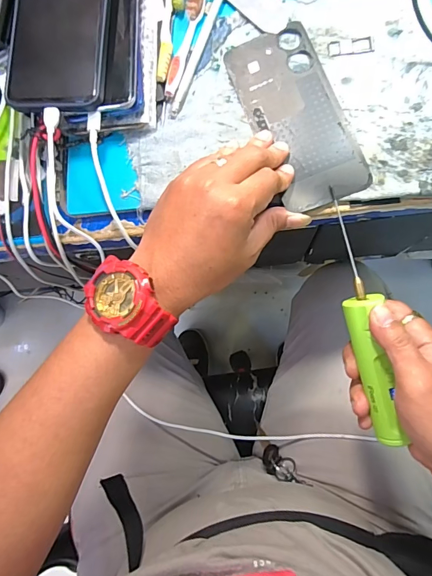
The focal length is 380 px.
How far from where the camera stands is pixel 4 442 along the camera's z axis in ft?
0.872

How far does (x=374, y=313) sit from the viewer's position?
0.968ft

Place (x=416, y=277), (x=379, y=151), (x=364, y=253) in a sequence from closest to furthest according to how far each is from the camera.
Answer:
(x=379, y=151)
(x=364, y=253)
(x=416, y=277)

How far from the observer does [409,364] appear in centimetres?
28.1

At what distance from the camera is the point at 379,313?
293mm

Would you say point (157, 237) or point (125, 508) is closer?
point (157, 237)

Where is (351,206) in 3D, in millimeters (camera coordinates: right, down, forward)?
(114, -70, 320)

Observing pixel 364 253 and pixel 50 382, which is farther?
pixel 364 253

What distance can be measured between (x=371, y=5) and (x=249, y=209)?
234 millimetres

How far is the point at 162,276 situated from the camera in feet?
0.902

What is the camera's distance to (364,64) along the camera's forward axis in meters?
0.320

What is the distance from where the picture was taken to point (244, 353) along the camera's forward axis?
1.103 m

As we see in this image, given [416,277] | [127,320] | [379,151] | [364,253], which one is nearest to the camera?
[127,320]

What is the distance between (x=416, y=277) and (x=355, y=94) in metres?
0.948

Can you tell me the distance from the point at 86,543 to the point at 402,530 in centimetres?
37.5

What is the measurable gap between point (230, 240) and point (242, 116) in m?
0.136

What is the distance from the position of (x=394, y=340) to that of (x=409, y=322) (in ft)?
0.134

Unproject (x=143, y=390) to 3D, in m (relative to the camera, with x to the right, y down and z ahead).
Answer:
(-0.098, 0.136, 0.530)

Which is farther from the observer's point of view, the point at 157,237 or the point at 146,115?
the point at 146,115

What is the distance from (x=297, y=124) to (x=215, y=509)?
1.245 feet

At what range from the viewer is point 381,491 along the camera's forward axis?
45.4 cm

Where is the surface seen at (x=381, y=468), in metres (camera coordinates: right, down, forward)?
(0.191, 0.207, 0.460)

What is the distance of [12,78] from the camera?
0.312 metres
